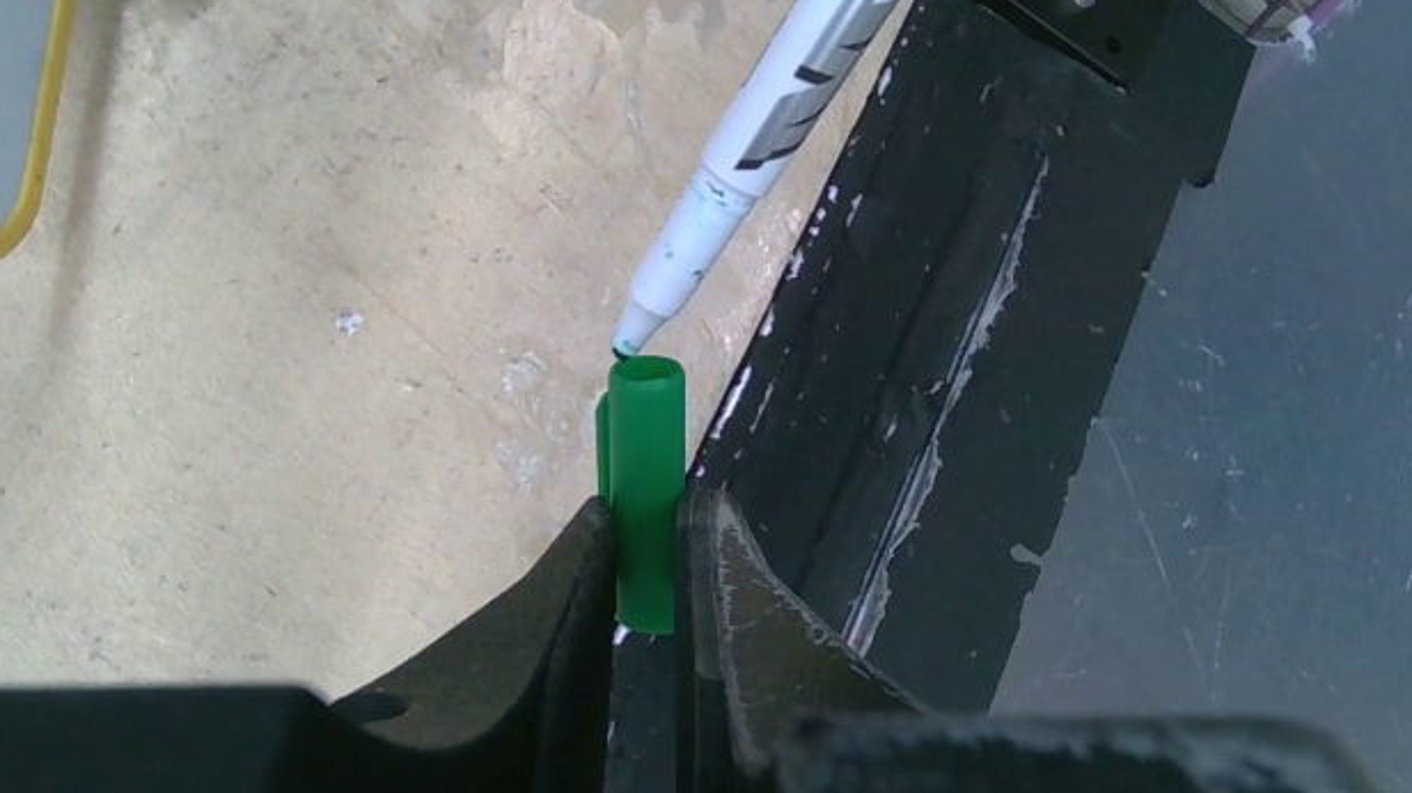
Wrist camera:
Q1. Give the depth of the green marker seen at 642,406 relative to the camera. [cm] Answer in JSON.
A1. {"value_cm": 13.6}

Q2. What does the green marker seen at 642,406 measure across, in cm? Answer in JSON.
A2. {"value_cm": 1.1}

